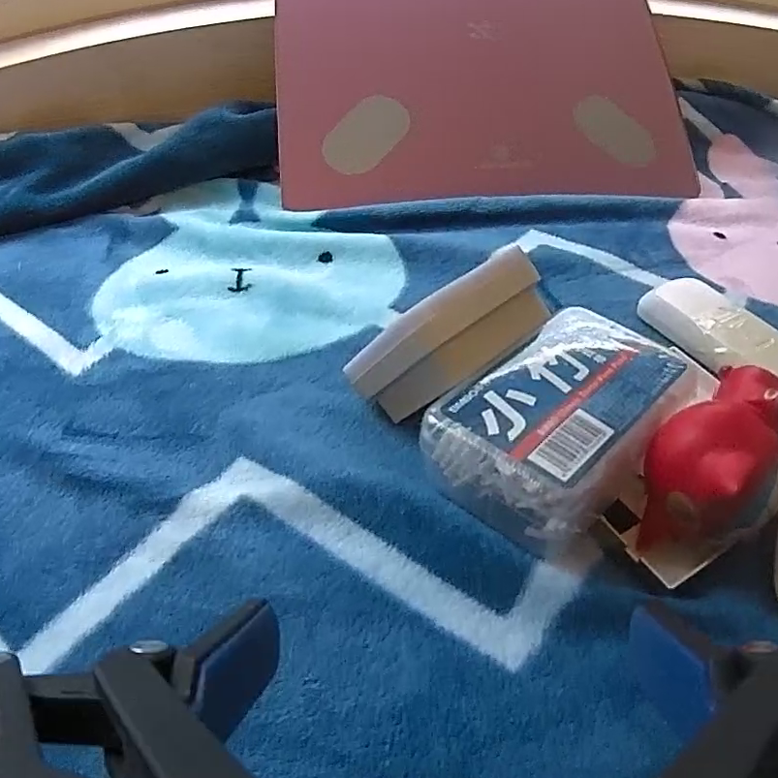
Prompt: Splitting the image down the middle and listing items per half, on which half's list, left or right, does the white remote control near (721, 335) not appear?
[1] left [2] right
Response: 1

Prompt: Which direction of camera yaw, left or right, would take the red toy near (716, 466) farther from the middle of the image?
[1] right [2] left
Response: 2

